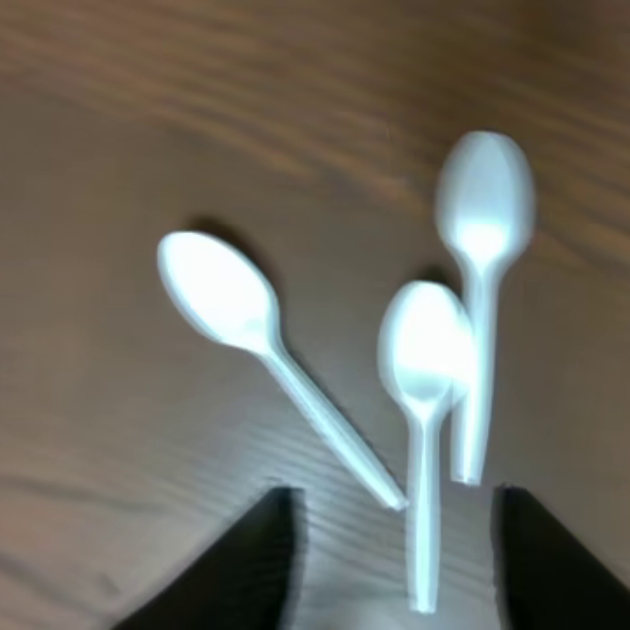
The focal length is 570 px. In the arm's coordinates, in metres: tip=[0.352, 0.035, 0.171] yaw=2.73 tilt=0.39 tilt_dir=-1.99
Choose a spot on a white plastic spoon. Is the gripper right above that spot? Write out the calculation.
White plastic spoon: pixel (424, 333)
Going straight down, the gripper lands at: (388, 363)
Error right in the picture ≈ 0.016 m
Error up in the picture ≈ 0.015 m
Picture right, in the arm's axes = (cos(yaw), sin(yaw)) = (cos(2.73), sin(2.73)) = (-0.916, 0.400)
Picture up, in the arm's axes = (-sin(yaw), cos(yaw)) = (-0.400, -0.916)
Move = error right · picture right + error up · picture up = 0.016 · (-0.916, 0.400) + 0.015 · (-0.400, -0.916) = (-0.021, -0.007) m
Goal = tip + move = (0.352, 0.035) + (-0.021, -0.007) = (0.331, 0.028) m
Length of the move = √((-0.021)² + (-0.007)²) = 0.022 m
Lined up (within 0.02 m)? 0.022 ≥ 0.02, so no
